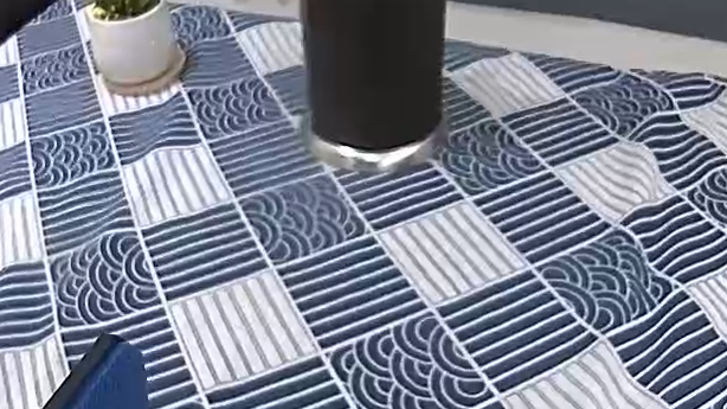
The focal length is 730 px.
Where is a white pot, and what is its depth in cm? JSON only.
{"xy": [132, 51], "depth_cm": 59.5}
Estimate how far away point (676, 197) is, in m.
0.530
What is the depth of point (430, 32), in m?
0.511
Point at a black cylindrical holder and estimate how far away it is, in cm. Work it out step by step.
Position in the image: (368, 19)
Edges: (304, 48), (443, 53)
Apparent size = sqrt((443 - 304)^2 + (53 - 48)^2) = 139 px
Real size: about 9.9 cm
Distance from the camera = focal length * real size / apparent size = 730 * 9.9 / 139 = 52.0 cm
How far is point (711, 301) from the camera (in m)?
0.446
